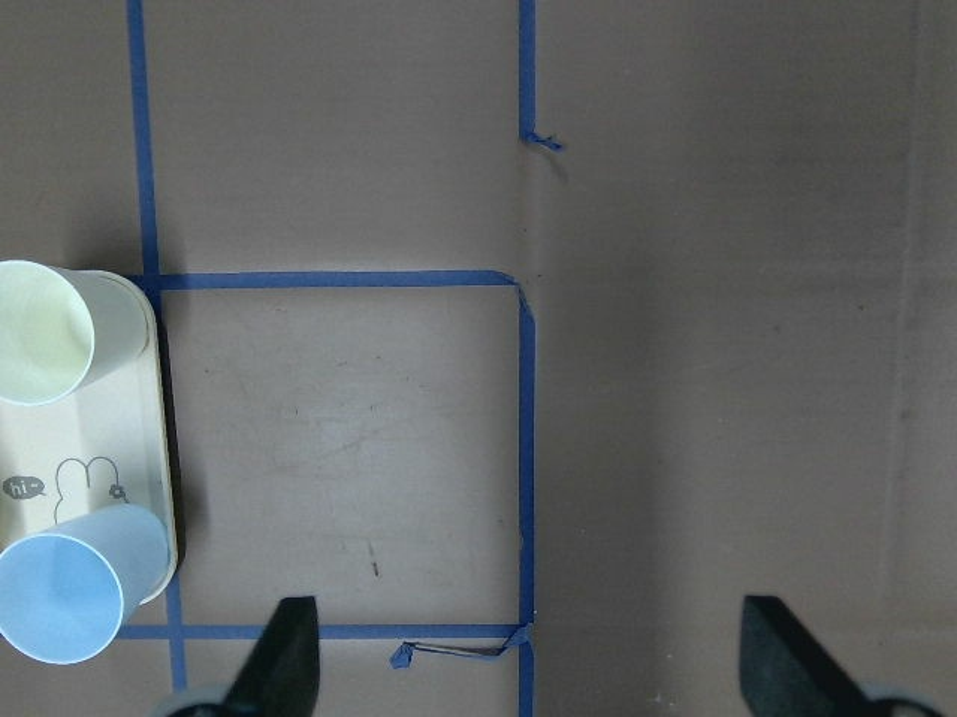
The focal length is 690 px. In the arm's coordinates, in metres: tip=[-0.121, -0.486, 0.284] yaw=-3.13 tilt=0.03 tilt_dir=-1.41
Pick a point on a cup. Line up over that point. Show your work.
Cup: at (75, 578)
Going straight down, the gripper lands at: (507, 413)
Error right in the image: about -0.279 m
Error up in the image: about -0.099 m
Image right, in the arm's axes = (cos(yaw), sin(yaw)) = (cos(-3.13), sin(-3.13)) = (-1.000, -0.012)
Image up, in the arm's axes = (-sin(yaw), cos(yaw)) = (0.012, -1.000)
Move = error right * image right + error up * image up = -0.279 * (-1.000, -0.012) + (-0.099) * (0.012, -1.000) = (0.278, 0.102) m
Goal = tip + move = (-0.121, -0.486) + (0.278, 0.102) = (0.157, -0.384) m
Length of the move = sqrt(0.278^2 + 0.102^2) = 0.296 m
Lined up before moving (within 0.02 m)? 0.296 >= 0.02, so no
